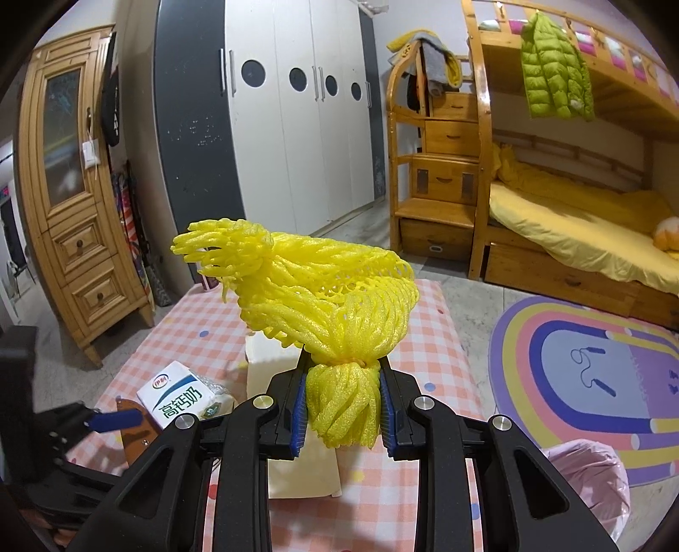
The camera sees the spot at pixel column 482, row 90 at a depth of 79.3 centimetres.
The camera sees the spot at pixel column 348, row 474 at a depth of 16.6 centimetres.
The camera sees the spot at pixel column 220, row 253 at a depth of 9.4 centimetres.
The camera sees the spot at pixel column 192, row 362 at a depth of 28.2 centimetres.
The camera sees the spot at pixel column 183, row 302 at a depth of 41.2 centimetres.
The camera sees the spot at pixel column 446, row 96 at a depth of 155.7 centimetres.
